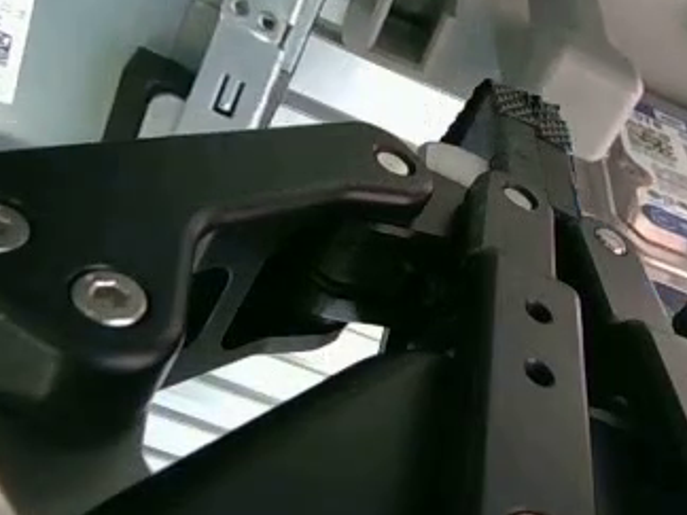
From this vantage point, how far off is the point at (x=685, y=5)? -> 33.2 cm
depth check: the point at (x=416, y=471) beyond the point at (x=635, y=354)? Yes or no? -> No
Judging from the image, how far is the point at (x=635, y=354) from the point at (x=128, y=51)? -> 16.3 cm
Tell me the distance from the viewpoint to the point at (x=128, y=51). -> 21.8 cm
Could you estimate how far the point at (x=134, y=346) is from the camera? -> 7.2 cm
